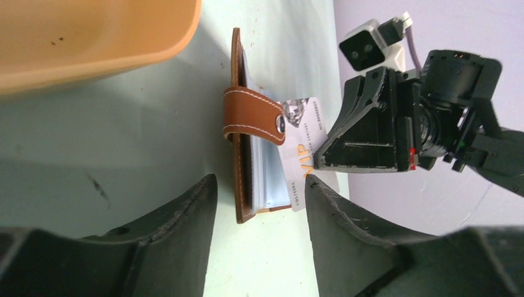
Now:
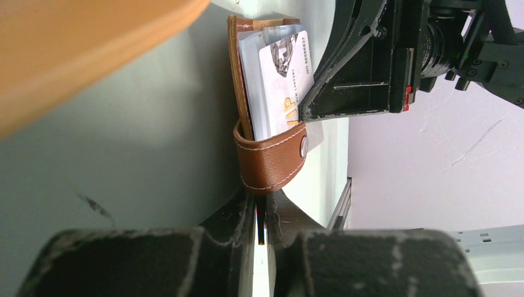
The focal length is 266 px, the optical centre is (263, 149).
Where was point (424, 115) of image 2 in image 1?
[422, 175]
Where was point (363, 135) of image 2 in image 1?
[365, 197]
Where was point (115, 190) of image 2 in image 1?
[114, 181]
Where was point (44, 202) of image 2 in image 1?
[65, 174]
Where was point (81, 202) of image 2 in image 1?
[89, 181]
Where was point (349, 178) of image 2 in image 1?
hidden
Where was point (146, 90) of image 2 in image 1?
[145, 116]
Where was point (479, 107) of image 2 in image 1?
hidden
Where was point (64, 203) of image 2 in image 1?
[77, 179]
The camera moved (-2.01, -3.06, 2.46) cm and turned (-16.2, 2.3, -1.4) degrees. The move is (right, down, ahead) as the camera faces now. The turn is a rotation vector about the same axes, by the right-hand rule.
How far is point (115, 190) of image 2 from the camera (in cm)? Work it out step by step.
In image 1: (114, 181)
Lens distortion: small
With the camera's turn undone = (114, 181) rotated by (16.2, -2.3, 1.4) degrees = (98, 101)
Shift in y = 101 − 190 = -89 px
Pixels from centre = 101 − 149 = -48 px
Depth = (focal length × move down − pixels from centre × move ahead) / shift = (266 × (-3.06) − (-48) × 2.46) / (-89) = (-813.96 − (-118.08)) / (-89) = -695.88 / (-89) = 7.8 cm
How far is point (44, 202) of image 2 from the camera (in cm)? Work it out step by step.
In image 1: (65, 174)
Lens distortion: small
With the camera's turn undone = (65, 174) rotated by (16.2, -2.3, 1.4) degrees = (45, 92)
Shift in y = 92 − 202 = -110 px
Pixels from centre = 92 − 149 = -57 px
Depth = (focal length × move down − pixels from centre × move ahead) / shift = (266 × (-3.06) − (-57) × 2.46) / (-110) = (-813.96 − (-140.22)) / (-110) = -673.74 / (-110) = 6.1 cm
